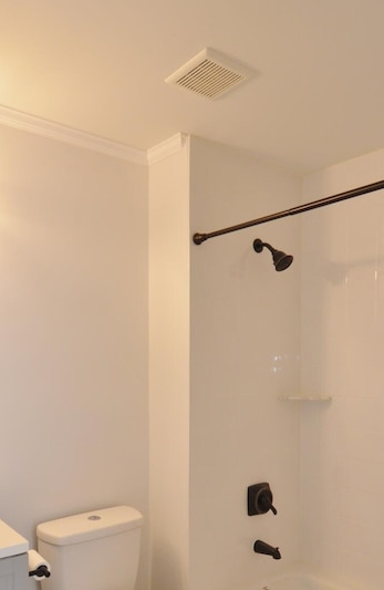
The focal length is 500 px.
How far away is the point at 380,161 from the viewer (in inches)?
97.1

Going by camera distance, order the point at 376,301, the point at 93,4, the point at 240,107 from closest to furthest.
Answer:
1. the point at 93,4
2. the point at 240,107
3. the point at 376,301

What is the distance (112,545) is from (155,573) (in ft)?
1.60

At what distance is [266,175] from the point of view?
2.57m

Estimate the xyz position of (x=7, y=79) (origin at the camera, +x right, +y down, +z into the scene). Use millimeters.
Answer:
(-638, -726, 1797)

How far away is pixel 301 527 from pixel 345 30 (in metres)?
2.18

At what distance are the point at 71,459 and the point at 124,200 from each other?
1.18 meters

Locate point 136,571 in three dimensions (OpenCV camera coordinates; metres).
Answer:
(-0.23, 1.16, 1.96)

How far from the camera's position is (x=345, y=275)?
8.29 ft

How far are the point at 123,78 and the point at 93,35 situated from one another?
0.76ft

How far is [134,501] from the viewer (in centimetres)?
222

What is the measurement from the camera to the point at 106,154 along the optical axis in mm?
2301

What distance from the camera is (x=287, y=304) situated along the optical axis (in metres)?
2.60

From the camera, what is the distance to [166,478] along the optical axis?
2.20 metres

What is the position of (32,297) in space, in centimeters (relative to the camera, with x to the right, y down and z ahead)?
(-64, 2, 200)

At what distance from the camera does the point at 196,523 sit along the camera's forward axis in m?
2.08

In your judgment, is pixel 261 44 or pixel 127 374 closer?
pixel 261 44

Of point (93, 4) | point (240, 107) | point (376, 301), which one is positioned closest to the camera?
point (93, 4)

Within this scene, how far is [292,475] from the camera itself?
8.28 ft

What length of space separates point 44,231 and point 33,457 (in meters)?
0.92

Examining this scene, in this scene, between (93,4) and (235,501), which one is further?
(235,501)

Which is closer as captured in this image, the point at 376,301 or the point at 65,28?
the point at 65,28

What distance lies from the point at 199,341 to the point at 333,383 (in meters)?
0.77
